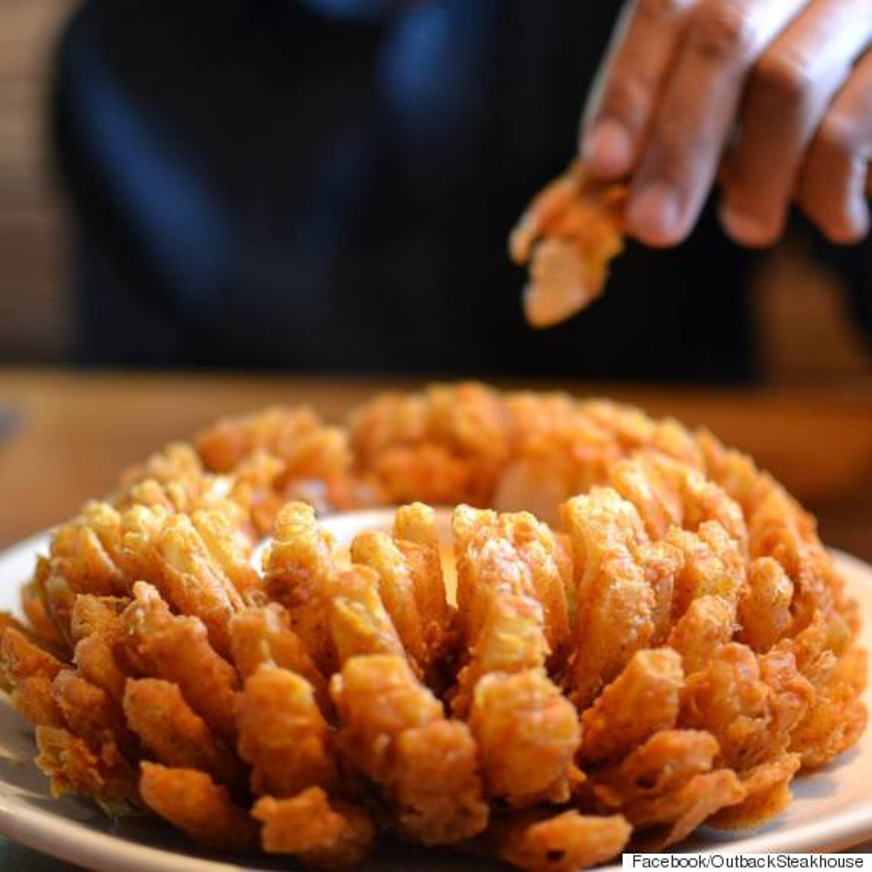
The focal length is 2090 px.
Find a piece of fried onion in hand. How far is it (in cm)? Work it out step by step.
Position in the image: (568, 244)
Endpoints: (540, 326), (589, 178)
Size in the image = sqrt((589 - 540)**2 + (326 - 178)**2) = 156 px
Physical size ~ 3.9 cm
Depth = focal length * physical size / size in the image = 2090 * 3.9 / 156 = 52.2 cm
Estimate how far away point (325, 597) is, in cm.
38.9
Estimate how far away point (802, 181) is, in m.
0.555
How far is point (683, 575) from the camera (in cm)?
40.7
